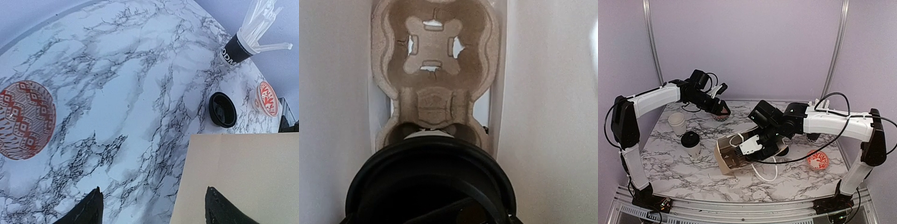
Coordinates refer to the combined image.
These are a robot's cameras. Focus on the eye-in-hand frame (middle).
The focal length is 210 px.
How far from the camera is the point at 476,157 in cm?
9.0

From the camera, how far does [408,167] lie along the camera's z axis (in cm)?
8.2

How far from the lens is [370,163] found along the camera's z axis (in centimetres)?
8.5

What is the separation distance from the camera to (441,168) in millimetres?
81

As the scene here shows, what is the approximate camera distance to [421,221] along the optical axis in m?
0.079

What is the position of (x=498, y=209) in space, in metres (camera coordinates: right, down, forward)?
(0.021, 0.040, 0.078)

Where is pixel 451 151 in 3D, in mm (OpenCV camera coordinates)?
(2, 17, 88)

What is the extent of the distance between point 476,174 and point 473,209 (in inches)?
0.61

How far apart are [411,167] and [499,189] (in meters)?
0.043

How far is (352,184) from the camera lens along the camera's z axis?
84 millimetres

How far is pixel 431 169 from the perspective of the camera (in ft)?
0.264

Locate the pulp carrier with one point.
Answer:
[435,49]

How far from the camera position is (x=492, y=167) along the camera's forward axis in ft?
0.299
